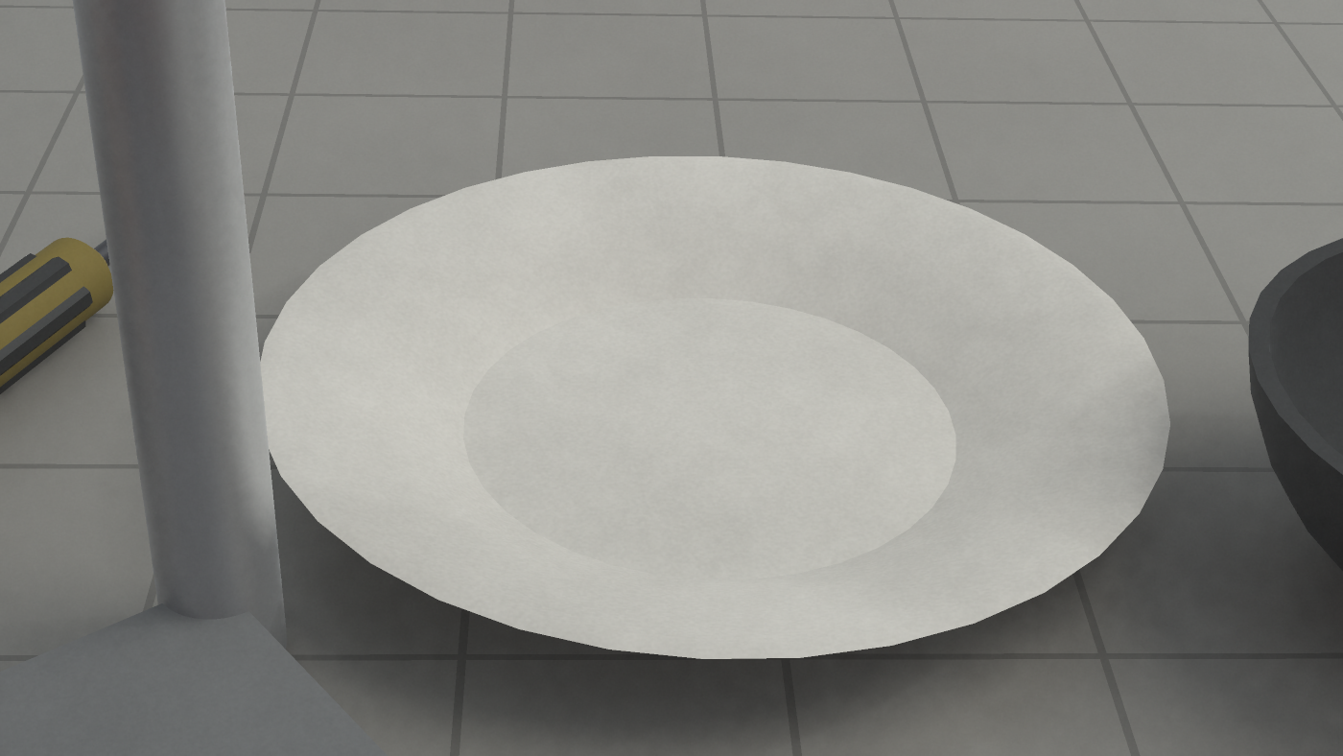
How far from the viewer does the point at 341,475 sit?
0.295 m

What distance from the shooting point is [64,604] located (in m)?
0.291

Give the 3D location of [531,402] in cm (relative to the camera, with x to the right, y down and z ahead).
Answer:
(-2.3, 0.4, 33.1)

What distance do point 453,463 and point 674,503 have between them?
0.035 meters

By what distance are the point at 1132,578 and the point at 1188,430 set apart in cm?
4.3

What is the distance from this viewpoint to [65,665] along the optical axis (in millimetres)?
263

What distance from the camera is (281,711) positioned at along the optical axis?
25.7 cm

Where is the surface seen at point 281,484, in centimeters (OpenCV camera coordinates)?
(-6.1, 1.7, 31.7)

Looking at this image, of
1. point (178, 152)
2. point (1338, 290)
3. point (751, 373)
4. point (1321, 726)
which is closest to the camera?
point (178, 152)

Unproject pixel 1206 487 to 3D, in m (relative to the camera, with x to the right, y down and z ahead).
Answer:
(0.086, 0.018, 0.323)

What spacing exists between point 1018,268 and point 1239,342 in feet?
0.145

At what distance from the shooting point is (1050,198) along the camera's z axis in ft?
1.328

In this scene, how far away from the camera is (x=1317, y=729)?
0.277m

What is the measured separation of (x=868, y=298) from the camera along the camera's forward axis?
1.166 feet

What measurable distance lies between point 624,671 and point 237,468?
61 mm

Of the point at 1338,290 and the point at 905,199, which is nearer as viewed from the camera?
the point at 1338,290

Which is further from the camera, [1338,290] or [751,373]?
[751,373]

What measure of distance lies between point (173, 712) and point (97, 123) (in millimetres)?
75

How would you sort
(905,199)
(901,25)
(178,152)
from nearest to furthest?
(178,152) < (905,199) < (901,25)

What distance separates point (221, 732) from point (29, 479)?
0.082 m

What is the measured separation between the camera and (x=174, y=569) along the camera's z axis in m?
0.268

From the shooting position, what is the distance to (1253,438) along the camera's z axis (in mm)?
335

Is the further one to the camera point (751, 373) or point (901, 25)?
point (901, 25)
